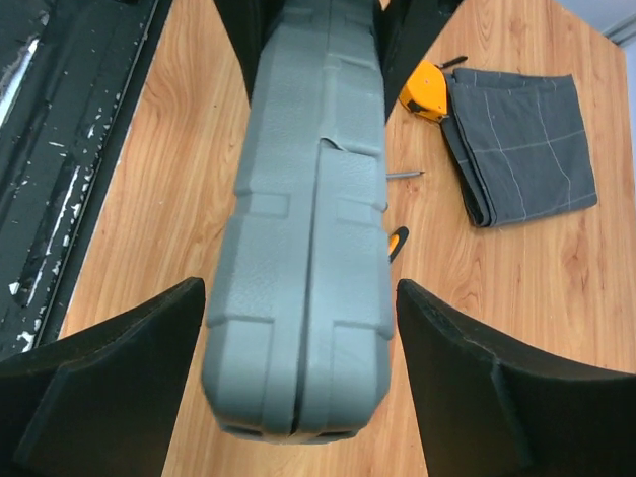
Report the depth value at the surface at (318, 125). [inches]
It's about 4.8 in away.
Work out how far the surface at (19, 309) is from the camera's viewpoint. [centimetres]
Depth: 25.6 cm.
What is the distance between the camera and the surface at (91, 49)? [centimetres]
I'd estimate 30.5 cm.
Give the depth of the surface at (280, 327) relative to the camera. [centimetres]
About 9.3 cm from the camera.
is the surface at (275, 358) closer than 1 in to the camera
No.
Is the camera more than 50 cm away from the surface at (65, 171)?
No.
